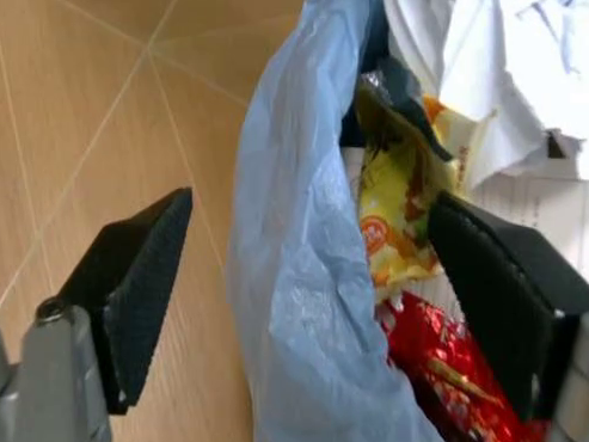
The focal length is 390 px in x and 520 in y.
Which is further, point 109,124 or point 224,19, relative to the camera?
point 224,19

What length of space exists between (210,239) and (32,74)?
0.736ft

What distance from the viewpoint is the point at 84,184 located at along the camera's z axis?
36.4 cm

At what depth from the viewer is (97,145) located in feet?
1.252

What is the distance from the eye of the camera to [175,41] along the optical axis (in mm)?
451

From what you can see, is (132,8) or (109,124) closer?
(109,124)

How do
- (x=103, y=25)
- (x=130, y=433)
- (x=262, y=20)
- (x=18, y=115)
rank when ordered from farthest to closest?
(x=262, y=20), (x=103, y=25), (x=18, y=115), (x=130, y=433)

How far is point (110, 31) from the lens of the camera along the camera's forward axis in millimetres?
429

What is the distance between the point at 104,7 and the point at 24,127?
145 mm

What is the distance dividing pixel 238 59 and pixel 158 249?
401 millimetres

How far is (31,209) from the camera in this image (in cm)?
34.2

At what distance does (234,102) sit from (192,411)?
255mm

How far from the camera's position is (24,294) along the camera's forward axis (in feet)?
1.042

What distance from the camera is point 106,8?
1.437 ft

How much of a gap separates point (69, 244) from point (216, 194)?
142 millimetres

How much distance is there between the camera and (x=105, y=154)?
1.251 feet

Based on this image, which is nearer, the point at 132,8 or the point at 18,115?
the point at 18,115

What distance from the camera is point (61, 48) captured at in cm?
40.4

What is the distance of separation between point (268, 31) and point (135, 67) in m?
0.171

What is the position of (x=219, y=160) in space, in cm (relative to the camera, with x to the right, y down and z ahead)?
(-8.2, -5.0, 41.9)

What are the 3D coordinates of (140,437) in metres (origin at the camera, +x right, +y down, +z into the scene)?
(-0.127, 0.134, 0.316)

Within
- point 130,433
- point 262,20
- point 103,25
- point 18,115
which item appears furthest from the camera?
point 262,20

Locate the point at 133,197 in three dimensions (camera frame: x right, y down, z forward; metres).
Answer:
(-0.159, -0.017, 0.375)
